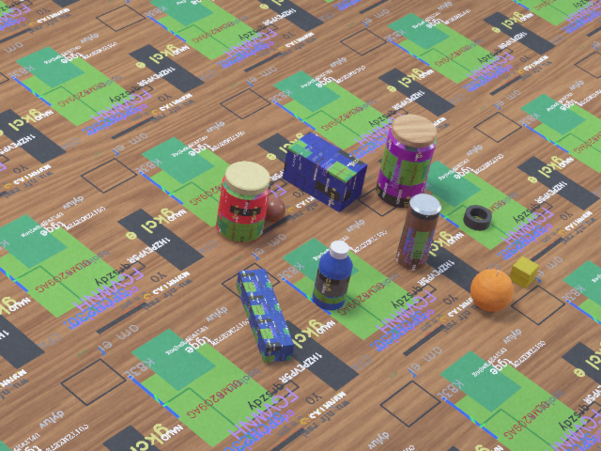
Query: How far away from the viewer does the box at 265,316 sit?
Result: ~2.47 m
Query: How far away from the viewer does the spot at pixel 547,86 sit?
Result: ~3.13 m
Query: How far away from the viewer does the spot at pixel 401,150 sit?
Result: ~2.69 m
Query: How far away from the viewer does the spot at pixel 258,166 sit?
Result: ~2.61 m
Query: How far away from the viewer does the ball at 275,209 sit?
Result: ~2.67 m
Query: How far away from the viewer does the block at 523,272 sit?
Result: ~2.64 m
